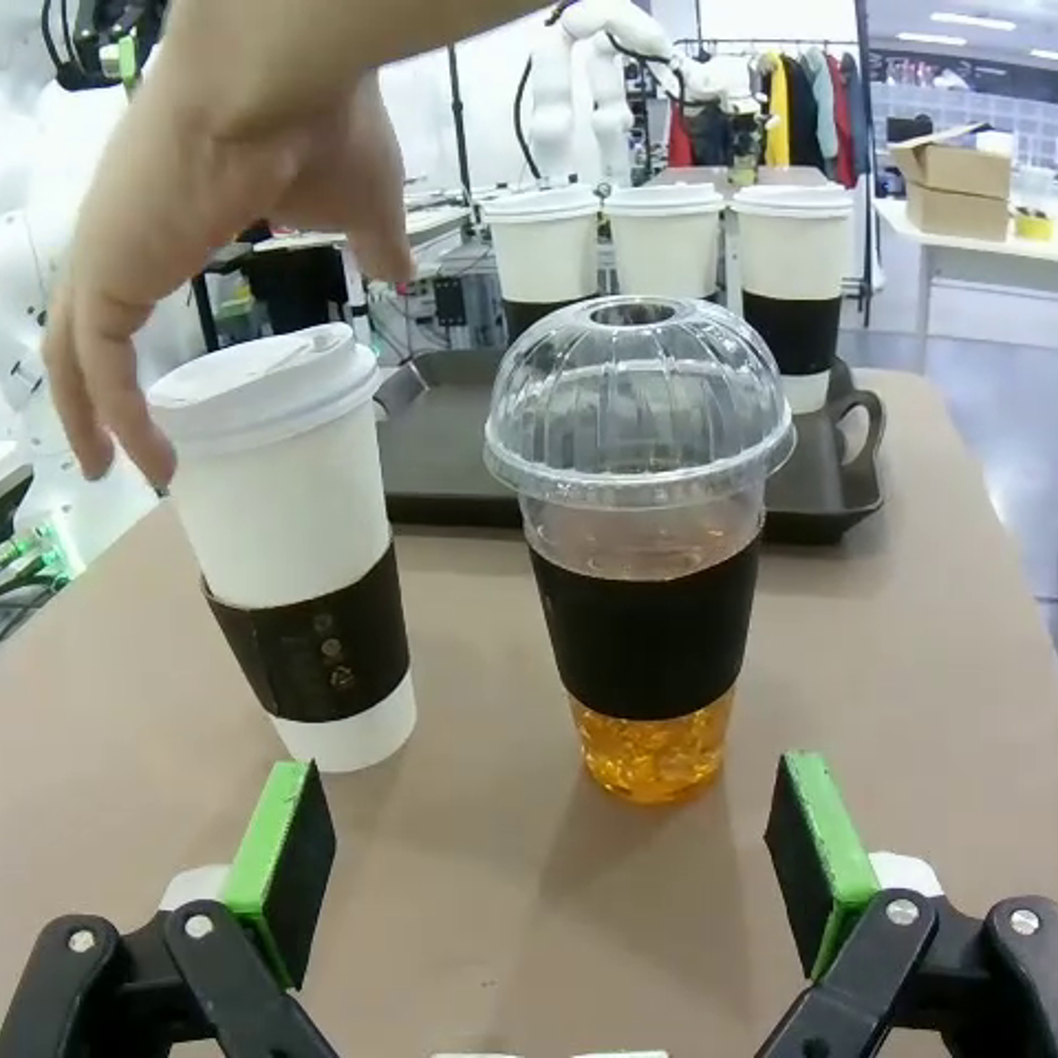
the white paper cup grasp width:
7.2 cm.
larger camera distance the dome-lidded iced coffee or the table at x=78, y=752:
The table.
